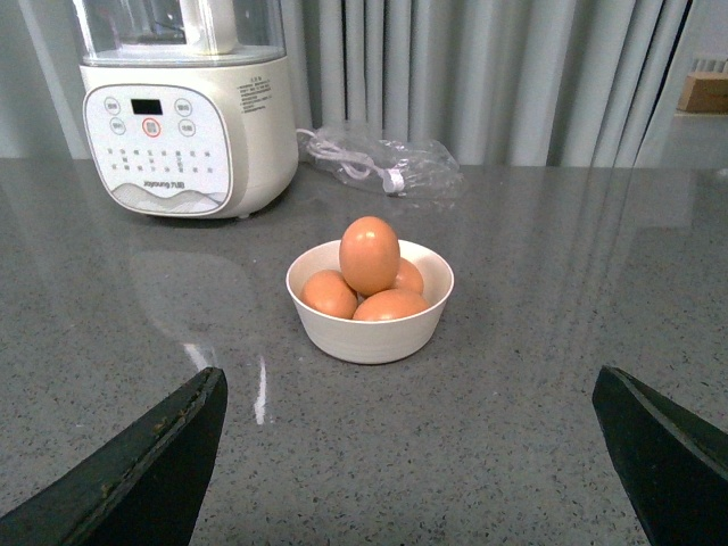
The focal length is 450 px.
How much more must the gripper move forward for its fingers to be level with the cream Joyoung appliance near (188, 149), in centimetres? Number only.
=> 37.7
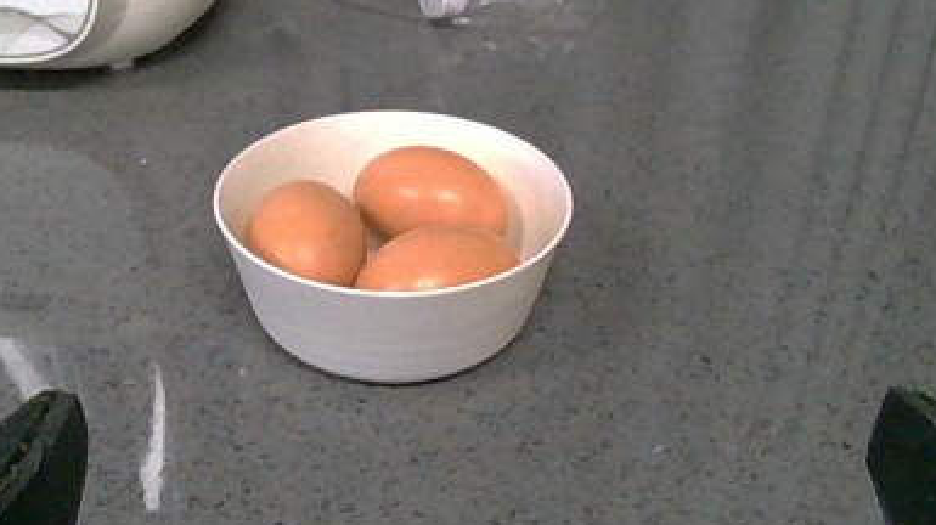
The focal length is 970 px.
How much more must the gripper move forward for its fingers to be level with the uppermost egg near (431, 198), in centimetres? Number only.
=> 22.4
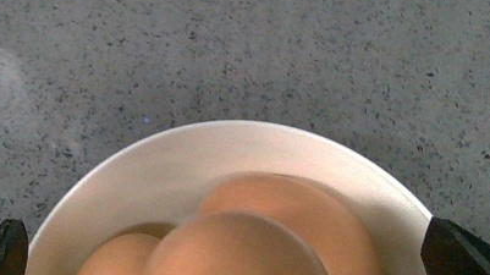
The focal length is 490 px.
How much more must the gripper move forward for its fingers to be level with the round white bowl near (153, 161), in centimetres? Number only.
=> 4.7
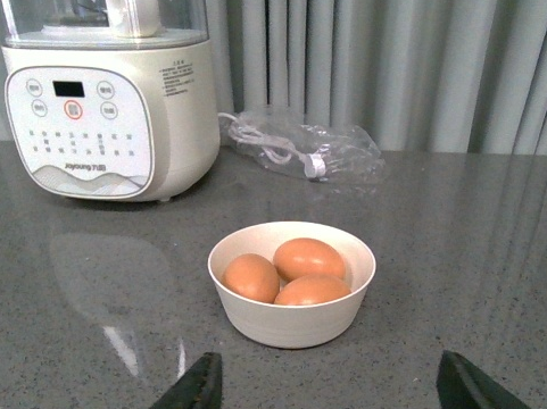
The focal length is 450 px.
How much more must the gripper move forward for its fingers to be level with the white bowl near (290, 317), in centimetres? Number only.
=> 15.3
